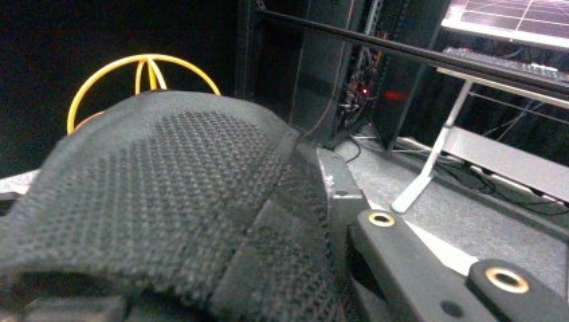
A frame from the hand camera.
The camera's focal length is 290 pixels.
From where the picture was taken, point (173, 79) is about 1.36 m away.
Relative to the camera, point (224, 48) sits at a depth of 1.47 m.
By my estimate, point (262, 40) is 1.53 m from the camera.
Looking through the camera, point (447, 195) is about 1.69 m away.
The nearer to the camera, of point (538, 252) and point (463, 164), is point (538, 252).
Point (173, 79) and point (224, 48) are 0.30 m apart.
The z-distance from the camera to point (104, 105) is 1.19 m.
A straight line from point (538, 252) to point (262, 40) would be 1.72 m long.
